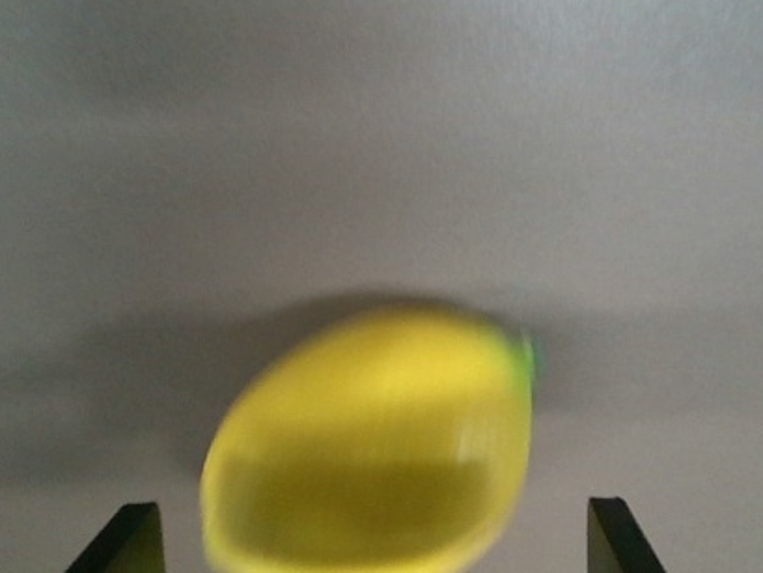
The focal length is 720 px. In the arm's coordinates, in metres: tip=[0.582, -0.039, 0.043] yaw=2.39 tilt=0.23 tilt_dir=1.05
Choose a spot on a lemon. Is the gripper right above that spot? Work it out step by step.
Lemon: at (368, 488)
Going straight down, the gripper lands at: (376, 484)
Error right in the image ≈ -0.002 m
Error up in the image ≈ -0.002 m
Image right, in the arm's axes = (cos(yaw), sin(yaw)) = (cos(2.39), sin(2.39)) = (-0.731, 0.683)
Image up, in the arm's axes = (-sin(yaw), cos(yaw)) = (-0.683, -0.731)
Move = error right × image right + error up × image up = -0.002 × (-0.731, 0.683) + (-0.002) × (-0.683, -0.731) = (0.003, 0.000) m
New position = tip + move = (0.582, -0.039) + (0.003, 0.000) = (0.585, -0.039) m
Distance to move = √(0.003² + 0.000²) = 0.003 m
Lined up (within 0.02 m)? 0.003 < 0.02, so yes
